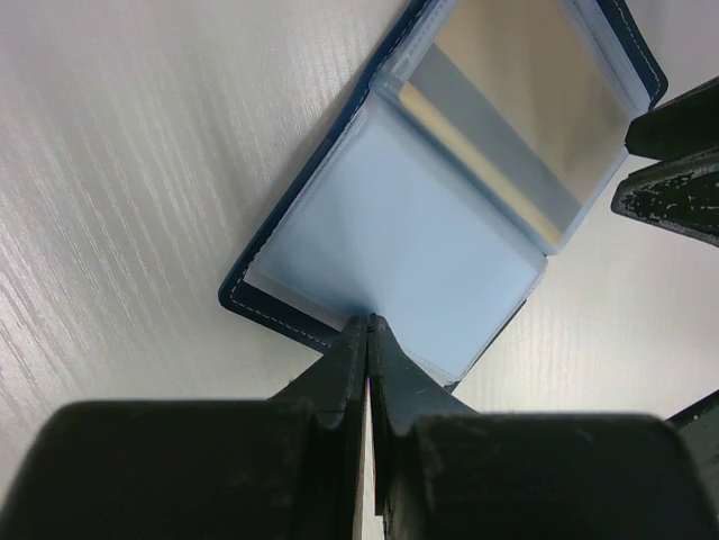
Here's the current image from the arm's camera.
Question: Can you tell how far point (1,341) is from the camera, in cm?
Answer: Estimated at 11 centimeters.

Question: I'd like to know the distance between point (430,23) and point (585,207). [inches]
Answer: That's roughly 4 inches.

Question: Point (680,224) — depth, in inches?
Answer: 5 inches, roughly.

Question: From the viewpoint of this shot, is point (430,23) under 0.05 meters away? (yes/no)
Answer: no

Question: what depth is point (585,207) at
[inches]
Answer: 7 inches from the camera.

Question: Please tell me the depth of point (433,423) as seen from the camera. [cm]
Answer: Point (433,423) sits about 3 centimeters away.

